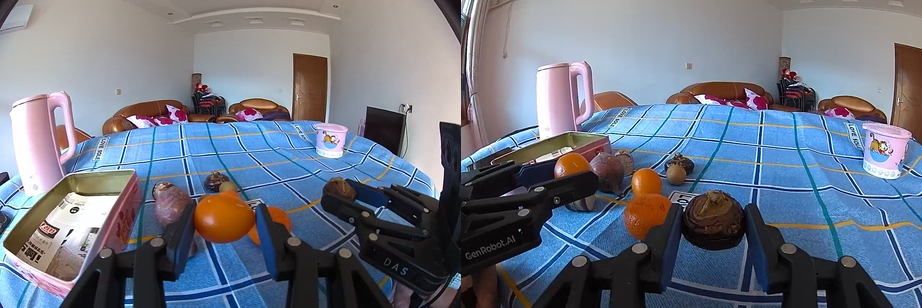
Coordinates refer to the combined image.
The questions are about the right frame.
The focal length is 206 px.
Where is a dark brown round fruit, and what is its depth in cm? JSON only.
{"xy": [714, 220], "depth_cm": 10.3}
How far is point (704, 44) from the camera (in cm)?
282.5
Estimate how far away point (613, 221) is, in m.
0.181
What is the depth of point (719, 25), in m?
2.904
